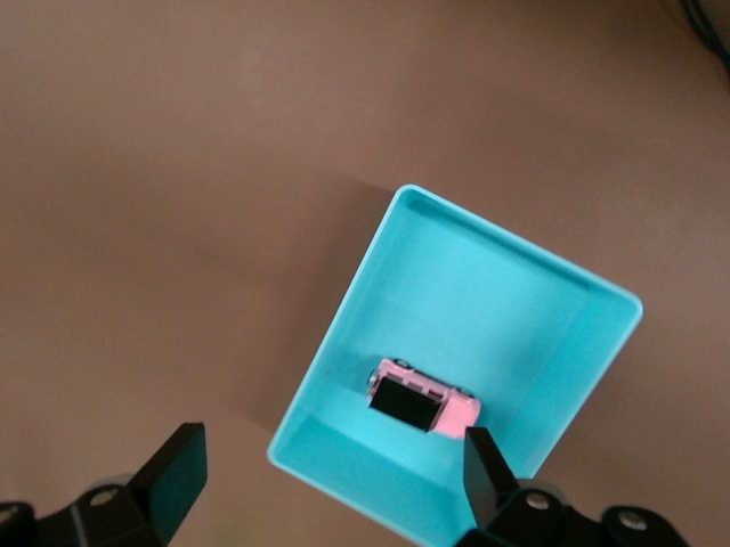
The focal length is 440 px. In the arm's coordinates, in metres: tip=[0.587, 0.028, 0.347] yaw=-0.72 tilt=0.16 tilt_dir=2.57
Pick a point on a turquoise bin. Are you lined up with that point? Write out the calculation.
Turquoise bin: at (452, 295)
Spot straight below the gripper: (403, 285)
Error right in the image ~ 0.055 m
Error up in the image ~ -0.011 m
Image right, in the arm's axes = (cos(yaw), sin(yaw)) = (cos(-0.72), sin(-0.72)) = (0.752, -0.659)
Image up, in the arm's axes = (-sin(yaw), cos(yaw)) = (0.659, 0.752)
Move = error right * image right + error up * image up = 0.055 * (0.752, -0.659) + (-0.011) * (0.659, 0.752) = (0.034, -0.045) m
Target = tip + move = (0.587, 0.028) + (0.034, -0.045) = (0.621, -0.017) m
Distance to move = sqrt(0.034**2 + (-0.045)**2) = 0.056 m
Lined up (within 0.02 m)? 0.056 >= 0.02, so no
